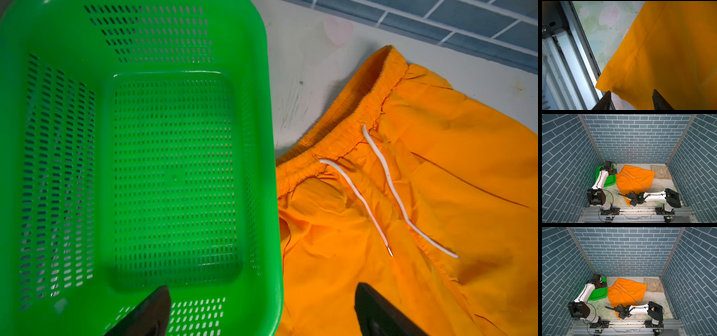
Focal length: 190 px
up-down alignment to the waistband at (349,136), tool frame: Up 1.4 centimetres.
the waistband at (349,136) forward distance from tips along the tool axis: 22.7 centimetres.
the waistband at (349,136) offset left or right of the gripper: Right 13.8 centimetres.
